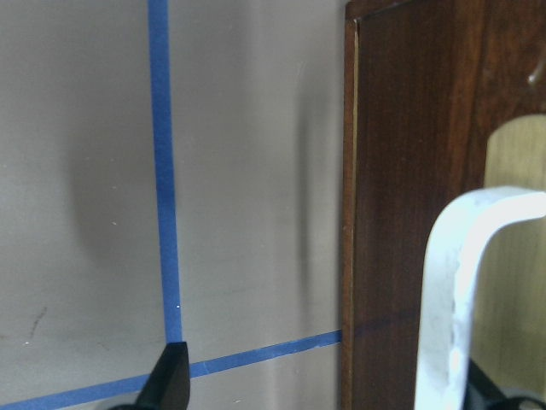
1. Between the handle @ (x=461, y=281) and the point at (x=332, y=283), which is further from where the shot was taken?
My answer is the point at (x=332, y=283).
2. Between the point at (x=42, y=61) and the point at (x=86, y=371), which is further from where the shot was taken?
My answer is the point at (x=86, y=371).
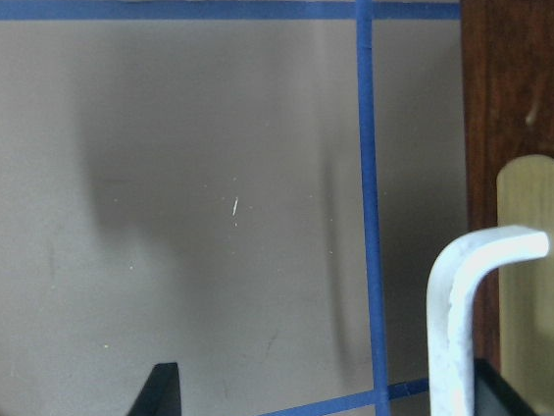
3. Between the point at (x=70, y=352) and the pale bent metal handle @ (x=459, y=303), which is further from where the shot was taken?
My answer is the point at (x=70, y=352).
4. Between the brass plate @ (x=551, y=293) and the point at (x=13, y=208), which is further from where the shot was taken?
My answer is the point at (x=13, y=208).
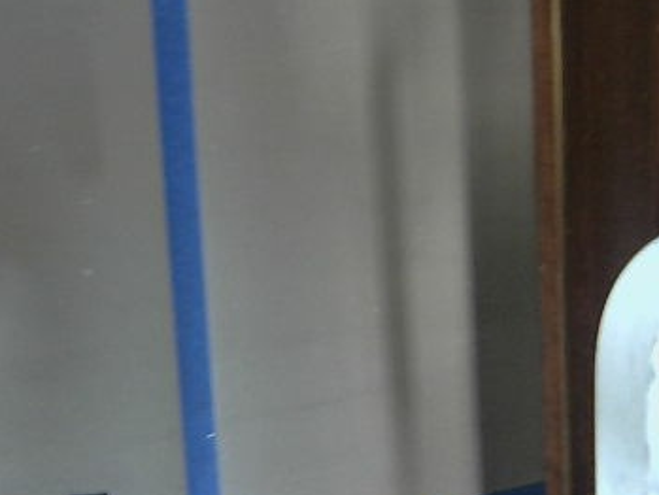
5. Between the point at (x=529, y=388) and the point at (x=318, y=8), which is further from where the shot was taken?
My answer is the point at (x=529, y=388).
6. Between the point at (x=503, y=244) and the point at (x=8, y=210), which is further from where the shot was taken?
My answer is the point at (x=503, y=244).
